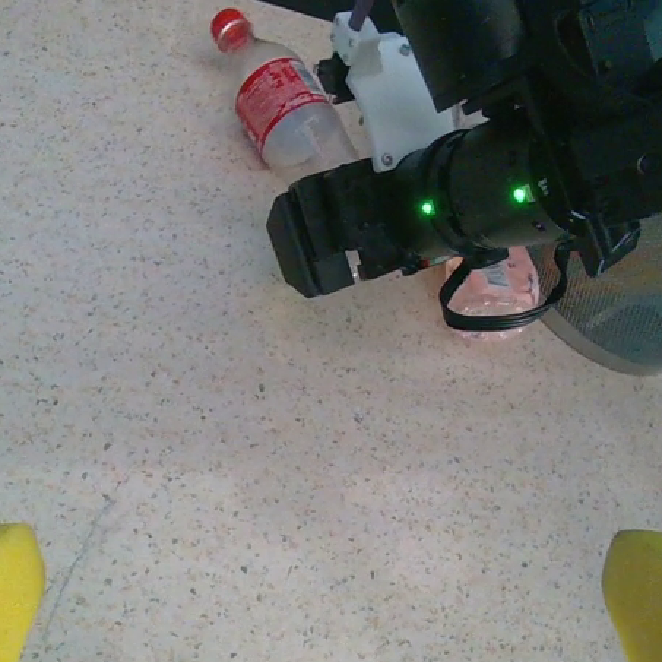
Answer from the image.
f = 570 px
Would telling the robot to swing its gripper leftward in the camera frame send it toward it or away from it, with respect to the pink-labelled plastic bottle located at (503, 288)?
away from it
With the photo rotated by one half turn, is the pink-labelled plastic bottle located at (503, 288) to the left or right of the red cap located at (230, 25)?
left
